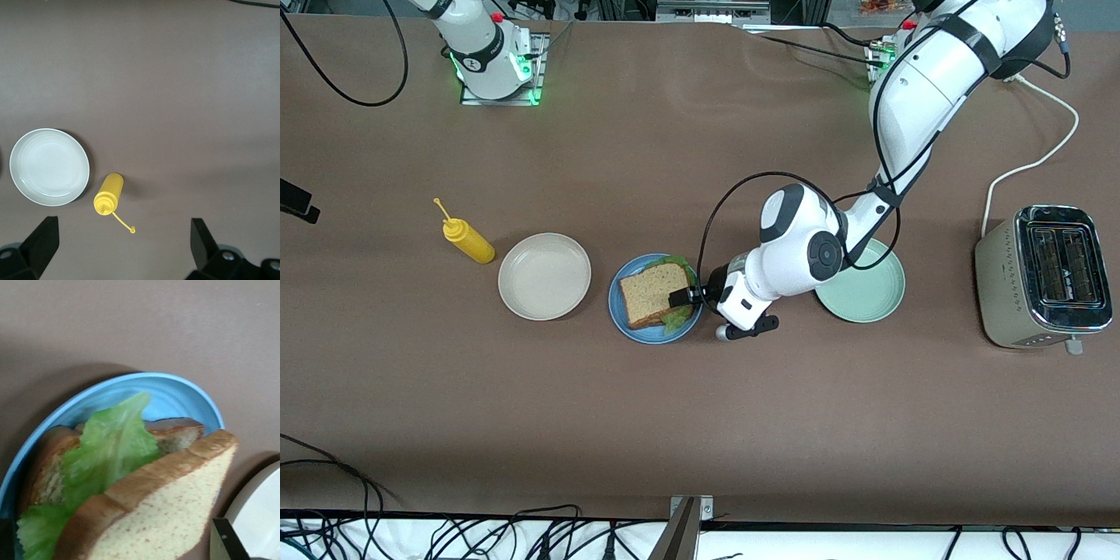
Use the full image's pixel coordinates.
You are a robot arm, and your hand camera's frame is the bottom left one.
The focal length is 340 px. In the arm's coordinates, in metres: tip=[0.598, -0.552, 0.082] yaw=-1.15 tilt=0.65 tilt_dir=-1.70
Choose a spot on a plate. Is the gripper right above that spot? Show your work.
Plate: at (114, 390)
Going straight down, the gripper lands at: (113, 525)
Offset right in the picture ≈ 0.047 m
Offset up in the picture ≈ 0.035 m
Picture right, in the arm's axes = (cos(yaw), sin(yaw)) = (cos(-1.15), sin(-1.15)) = (0.408, -0.913)
Picture up, in the arm's axes = (-sin(yaw), cos(yaw)) = (0.913, 0.408)
Move = offset right × picture right + offset up × picture up = 0.047 × (0.408, -0.913) + 0.035 × (0.913, 0.408) = (0.051, -0.029) m
Goal = tip + move = (0.598, -0.552) + (0.051, -0.029) = (0.649, -0.581) m
Length of the move = √(0.051² + (-0.029)²) = 0.059 m
Lined up (within 0.02 m)? 0.059 ≥ 0.02, so no
